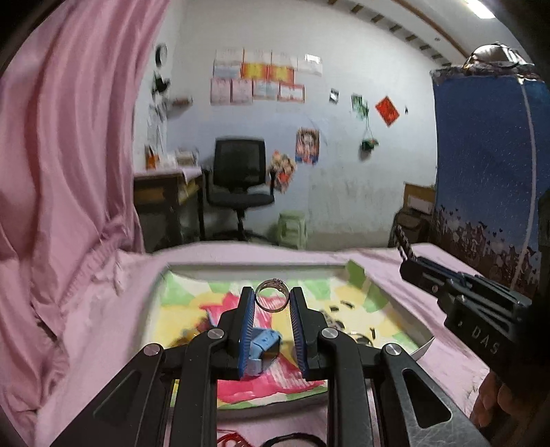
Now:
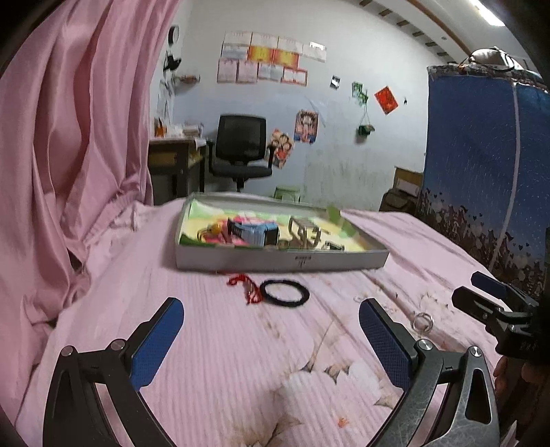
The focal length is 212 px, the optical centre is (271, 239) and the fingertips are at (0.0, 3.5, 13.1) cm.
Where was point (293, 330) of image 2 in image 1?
out of view
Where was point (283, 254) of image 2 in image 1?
[292, 402]
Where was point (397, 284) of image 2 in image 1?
[440, 383]
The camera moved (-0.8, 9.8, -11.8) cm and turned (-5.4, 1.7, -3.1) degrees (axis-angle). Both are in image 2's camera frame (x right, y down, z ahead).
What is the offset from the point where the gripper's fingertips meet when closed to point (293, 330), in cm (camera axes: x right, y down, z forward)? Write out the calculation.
Match in image 1: out of view, so can't triangulate
Depth ≈ 17.4 cm
Right of the camera ≈ 1.9 cm
Down from the camera ≈ 7.9 cm
Offset = (right, down, depth) − fingertips = (1.9, 7.9, 17.4) − (0.0, 3.5, 13.1) = (1.9, 4.4, 4.3) cm
Would the fingertips close on that exact spot? no
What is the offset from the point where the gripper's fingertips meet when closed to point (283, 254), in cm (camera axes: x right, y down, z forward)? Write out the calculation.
Match in image 1: (292, 402)
Lens distortion: too large to triangulate
Depth ≈ 26.1 cm
Right of the camera = (x − centre x) × depth / focal length = (283 − 271) × 26.1 / 212 = 1.5 cm
Down from the camera = (y − centre y) × depth / focal length = (254 − 239) × 26.1 / 212 = 1.8 cm
Offset = (right, down, depth) − fingertips = (1.5, 1.8, 26.1) − (0.0, 3.5, 13.1) = (1.5, -1.7, 13.0) cm
Would the fingertips close on that exact spot? no
